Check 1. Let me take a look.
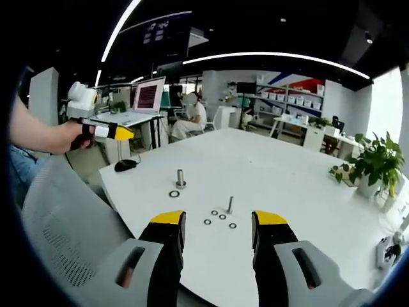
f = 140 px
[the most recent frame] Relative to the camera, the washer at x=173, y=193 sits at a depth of 405 mm.
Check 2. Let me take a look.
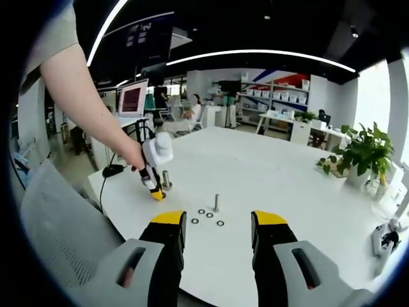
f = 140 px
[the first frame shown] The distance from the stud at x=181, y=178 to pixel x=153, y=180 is 123 mm.
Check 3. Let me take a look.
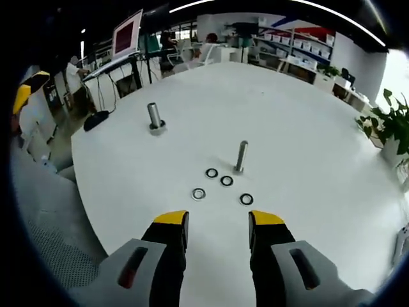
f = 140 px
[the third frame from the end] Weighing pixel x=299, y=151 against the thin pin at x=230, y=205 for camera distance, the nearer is the thin pin at x=230, y=205.
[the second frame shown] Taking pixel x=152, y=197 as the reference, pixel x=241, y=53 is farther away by 3841 mm.
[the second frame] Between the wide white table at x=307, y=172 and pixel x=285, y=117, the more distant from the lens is pixel x=285, y=117.
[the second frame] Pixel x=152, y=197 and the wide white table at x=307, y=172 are 684 mm apart.
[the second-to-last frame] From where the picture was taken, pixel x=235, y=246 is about 247 mm away.
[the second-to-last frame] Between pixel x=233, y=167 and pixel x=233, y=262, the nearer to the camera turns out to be pixel x=233, y=262.
